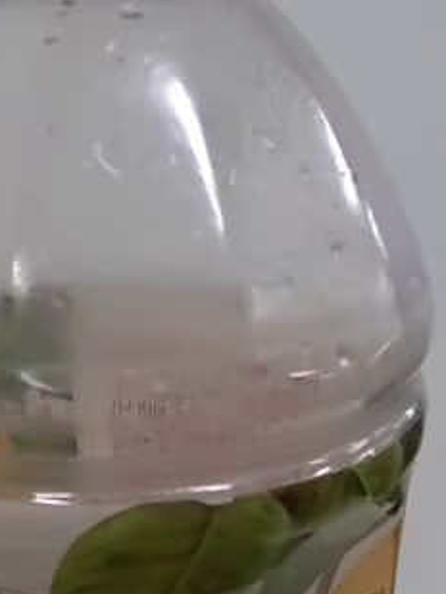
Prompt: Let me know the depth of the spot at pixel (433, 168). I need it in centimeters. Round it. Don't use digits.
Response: thirty-seven centimetres

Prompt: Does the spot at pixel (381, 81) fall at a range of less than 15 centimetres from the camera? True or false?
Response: false

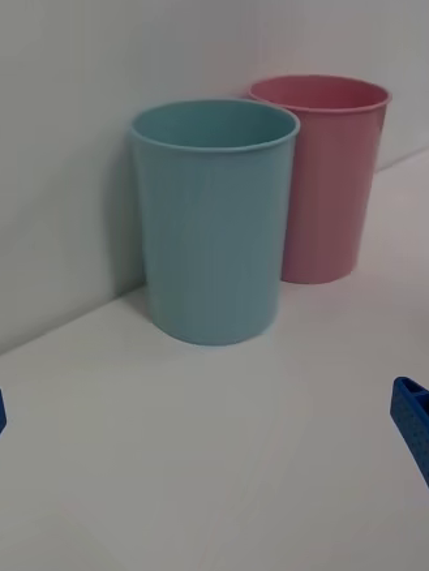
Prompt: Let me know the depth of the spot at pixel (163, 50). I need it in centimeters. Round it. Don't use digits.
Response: fifty-one centimetres

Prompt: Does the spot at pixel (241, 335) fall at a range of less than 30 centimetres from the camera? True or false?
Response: false

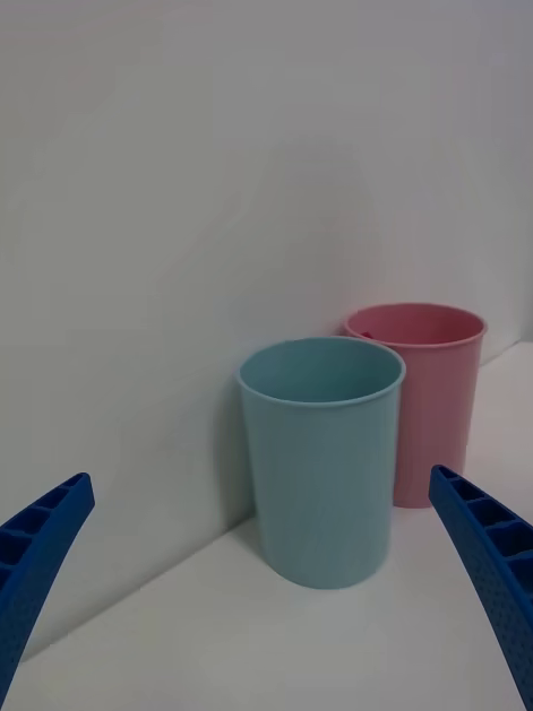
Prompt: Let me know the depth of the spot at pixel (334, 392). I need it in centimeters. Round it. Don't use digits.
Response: fifty-one centimetres

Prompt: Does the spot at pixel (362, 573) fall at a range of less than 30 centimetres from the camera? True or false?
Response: false

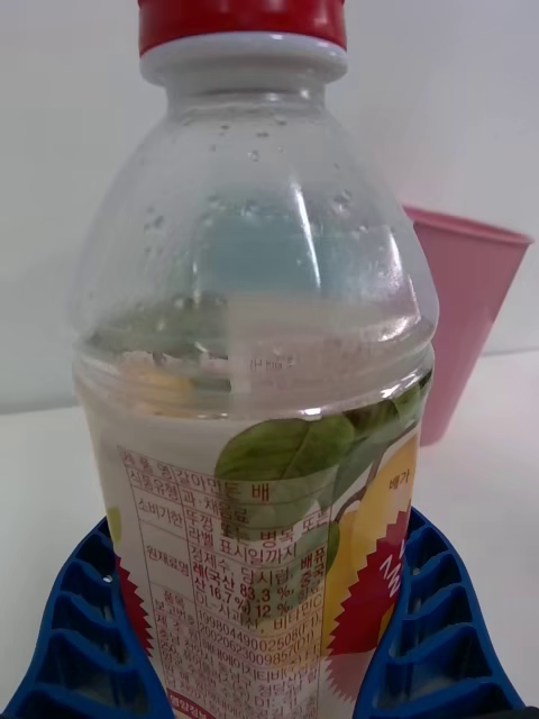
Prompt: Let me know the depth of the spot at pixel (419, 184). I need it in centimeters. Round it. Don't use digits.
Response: forty-nine centimetres

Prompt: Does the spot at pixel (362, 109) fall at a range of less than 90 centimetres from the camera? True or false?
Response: true

